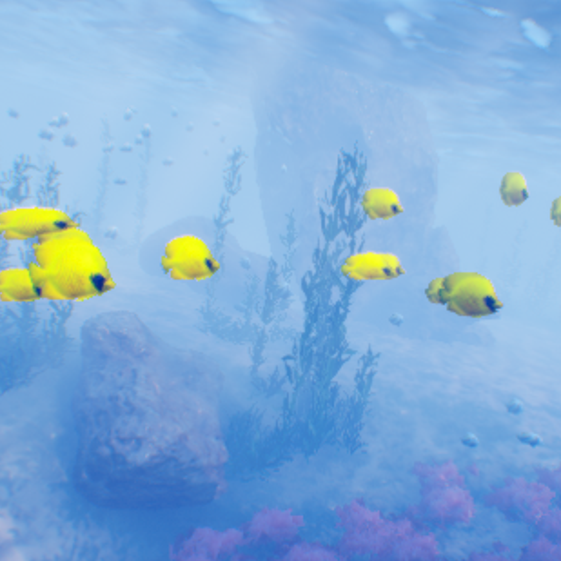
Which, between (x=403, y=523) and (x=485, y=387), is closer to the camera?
(x=403, y=523)

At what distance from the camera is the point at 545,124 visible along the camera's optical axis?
32.0 meters

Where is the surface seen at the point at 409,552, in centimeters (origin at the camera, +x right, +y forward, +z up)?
(289, 1238, -604)

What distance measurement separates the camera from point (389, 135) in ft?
105

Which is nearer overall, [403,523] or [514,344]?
[403,523]

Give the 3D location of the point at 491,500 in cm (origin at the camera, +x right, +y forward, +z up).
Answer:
(563, 1472, -586)

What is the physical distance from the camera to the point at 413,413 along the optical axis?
64.4ft

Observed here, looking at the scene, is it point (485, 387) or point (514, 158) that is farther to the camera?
point (514, 158)

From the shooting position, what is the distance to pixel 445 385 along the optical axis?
22.3 metres

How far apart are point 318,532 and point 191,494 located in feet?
10.3

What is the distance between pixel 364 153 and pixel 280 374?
15268 mm

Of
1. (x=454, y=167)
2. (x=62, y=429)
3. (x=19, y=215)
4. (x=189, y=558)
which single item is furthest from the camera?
(x=454, y=167)

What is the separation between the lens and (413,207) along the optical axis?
32394 mm

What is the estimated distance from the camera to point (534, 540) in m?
11.9

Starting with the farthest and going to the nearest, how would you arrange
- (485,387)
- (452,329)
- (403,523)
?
(452,329) → (485,387) → (403,523)

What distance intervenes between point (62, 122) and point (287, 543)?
1914 cm

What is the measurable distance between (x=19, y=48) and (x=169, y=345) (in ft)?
127

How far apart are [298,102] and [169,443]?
70.1 ft

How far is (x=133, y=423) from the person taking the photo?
13.4 metres

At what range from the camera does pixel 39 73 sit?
202 ft

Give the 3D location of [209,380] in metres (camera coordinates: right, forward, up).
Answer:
(-2.06, 17.87, -3.08)

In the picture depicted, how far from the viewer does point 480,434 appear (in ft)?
60.0

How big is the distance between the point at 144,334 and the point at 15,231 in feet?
40.3
